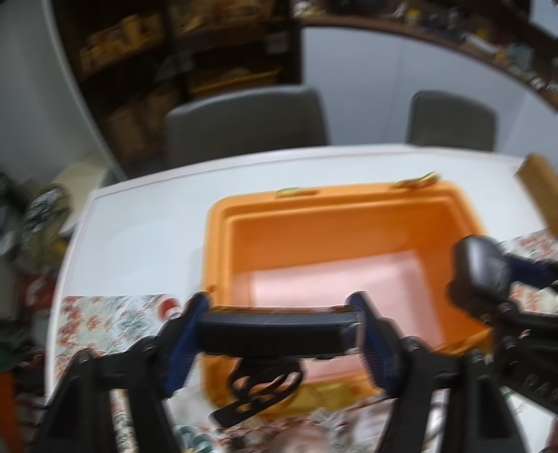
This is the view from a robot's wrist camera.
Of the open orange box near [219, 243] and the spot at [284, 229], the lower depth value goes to the open orange box near [219, 243].
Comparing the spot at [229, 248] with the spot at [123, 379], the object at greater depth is the spot at [229, 248].
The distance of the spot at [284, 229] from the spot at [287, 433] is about 9 in.
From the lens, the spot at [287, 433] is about 8 in away.
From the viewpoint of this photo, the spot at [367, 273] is 13 in away.
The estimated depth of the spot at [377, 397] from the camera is 9 in.
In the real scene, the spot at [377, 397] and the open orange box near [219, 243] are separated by 11 in, point to point.
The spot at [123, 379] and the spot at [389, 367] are 3 in apart.
